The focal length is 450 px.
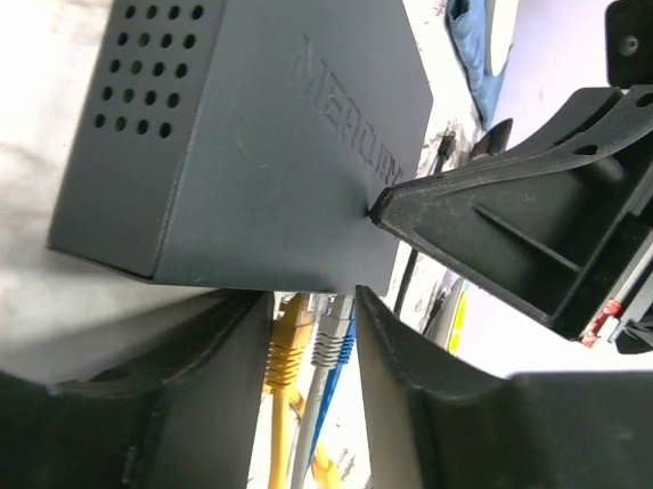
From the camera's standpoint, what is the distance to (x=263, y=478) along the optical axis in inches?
7.41

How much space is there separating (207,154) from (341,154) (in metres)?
0.057

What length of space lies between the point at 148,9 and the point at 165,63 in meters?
0.012

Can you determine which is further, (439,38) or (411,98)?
(439,38)

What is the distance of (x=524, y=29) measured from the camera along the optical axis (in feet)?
2.230

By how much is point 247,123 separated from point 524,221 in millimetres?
127

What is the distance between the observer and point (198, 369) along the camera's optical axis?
79 mm

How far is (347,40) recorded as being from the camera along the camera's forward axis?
11.2 cm

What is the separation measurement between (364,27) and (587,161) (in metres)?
0.098

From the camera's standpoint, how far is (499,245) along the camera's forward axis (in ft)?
0.559

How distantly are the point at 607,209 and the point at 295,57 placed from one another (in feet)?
0.454

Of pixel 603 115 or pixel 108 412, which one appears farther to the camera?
pixel 603 115

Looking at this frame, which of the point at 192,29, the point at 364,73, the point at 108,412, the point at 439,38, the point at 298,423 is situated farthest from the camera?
the point at 439,38

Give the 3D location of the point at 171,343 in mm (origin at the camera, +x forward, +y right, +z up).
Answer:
(94, -33, -21)

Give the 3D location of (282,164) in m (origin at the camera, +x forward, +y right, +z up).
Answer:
(0.096, -0.010, 0.017)

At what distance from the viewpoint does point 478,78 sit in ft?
1.432

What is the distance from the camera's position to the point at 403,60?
0.517 feet

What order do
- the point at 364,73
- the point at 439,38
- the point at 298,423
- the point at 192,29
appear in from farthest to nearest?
the point at 439,38
the point at 298,423
the point at 364,73
the point at 192,29

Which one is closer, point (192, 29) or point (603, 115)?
point (192, 29)

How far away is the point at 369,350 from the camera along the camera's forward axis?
9.0 centimetres

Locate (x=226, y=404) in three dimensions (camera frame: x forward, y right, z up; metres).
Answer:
(0.090, -0.020, -0.032)

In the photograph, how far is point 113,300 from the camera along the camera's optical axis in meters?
0.094

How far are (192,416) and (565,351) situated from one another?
75.6 cm
